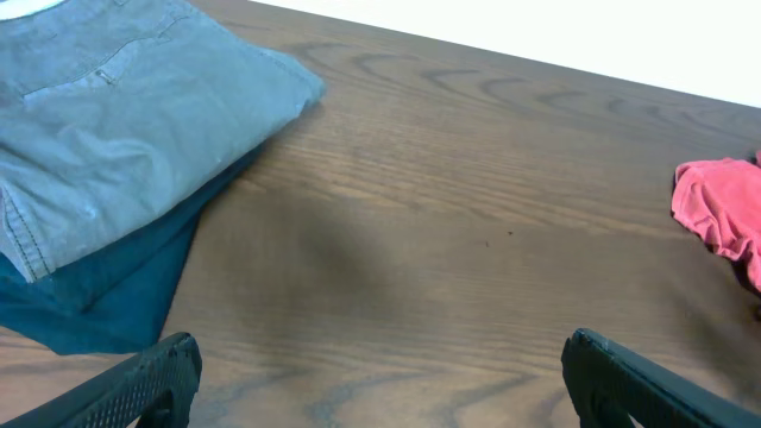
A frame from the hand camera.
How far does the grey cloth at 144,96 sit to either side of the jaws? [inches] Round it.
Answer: 8 to the left
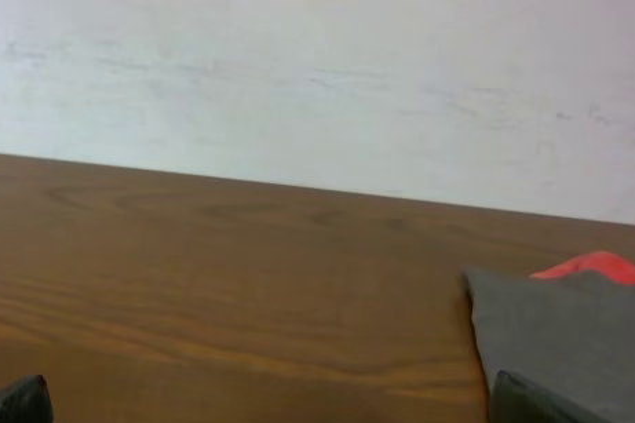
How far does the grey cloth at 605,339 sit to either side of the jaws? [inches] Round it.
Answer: 11 to the right
